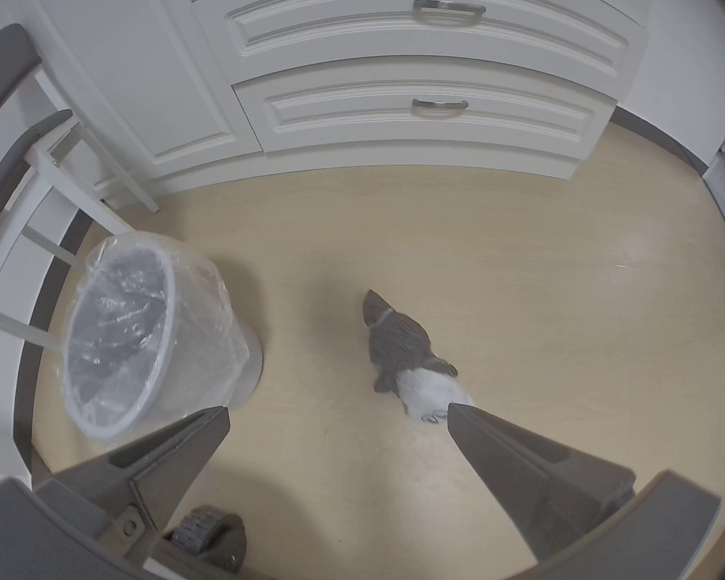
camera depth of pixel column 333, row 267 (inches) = 17.9
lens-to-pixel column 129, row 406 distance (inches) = 5.7
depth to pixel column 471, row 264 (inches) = 17.1
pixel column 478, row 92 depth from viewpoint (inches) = 13.8
